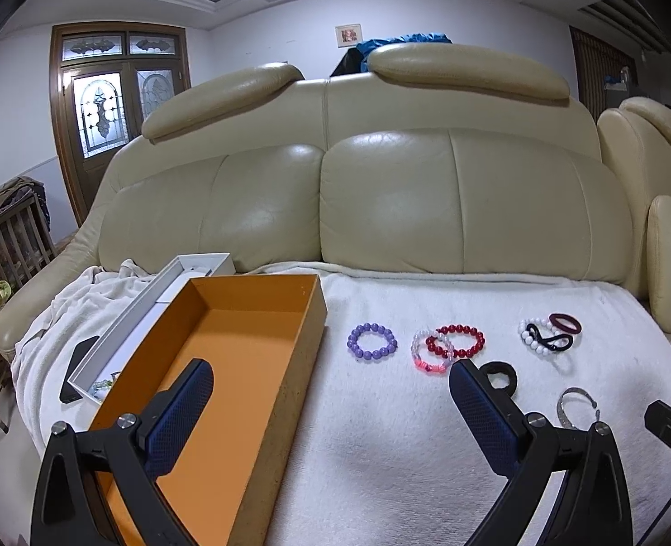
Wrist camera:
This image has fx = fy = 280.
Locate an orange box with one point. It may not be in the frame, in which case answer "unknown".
(240, 333)
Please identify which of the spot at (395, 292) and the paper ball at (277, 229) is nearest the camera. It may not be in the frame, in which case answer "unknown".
unknown
